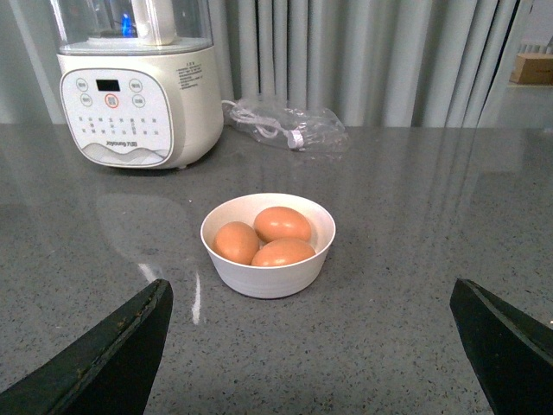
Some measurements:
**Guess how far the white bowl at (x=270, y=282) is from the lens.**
about 27.2 centimeters

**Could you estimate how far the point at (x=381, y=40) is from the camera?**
about 66.0 centimeters

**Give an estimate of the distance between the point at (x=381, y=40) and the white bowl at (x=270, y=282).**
about 58.6 centimeters

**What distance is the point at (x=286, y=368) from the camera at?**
about 23.5 centimeters

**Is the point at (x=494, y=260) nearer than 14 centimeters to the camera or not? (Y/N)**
N

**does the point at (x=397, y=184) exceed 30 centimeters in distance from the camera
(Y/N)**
Y

